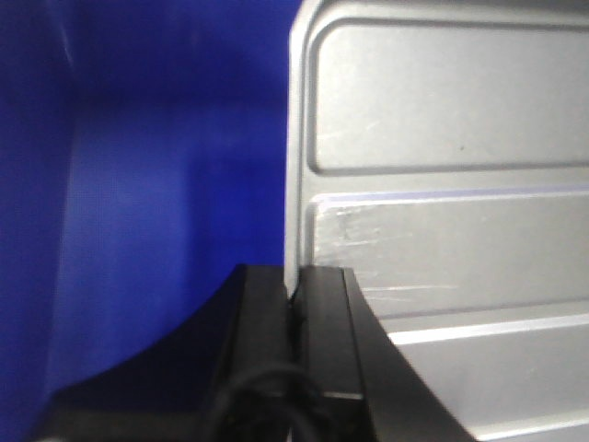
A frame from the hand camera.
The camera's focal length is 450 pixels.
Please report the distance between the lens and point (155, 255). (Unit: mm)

approx. 302 mm

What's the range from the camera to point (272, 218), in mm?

approx. 326 mm

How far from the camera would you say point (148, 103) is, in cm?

approx. 33.9 cm

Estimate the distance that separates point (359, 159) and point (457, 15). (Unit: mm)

approx. 54 mm

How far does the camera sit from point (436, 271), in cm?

approx. 14.3 cm

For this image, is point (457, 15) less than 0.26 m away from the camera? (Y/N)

Y

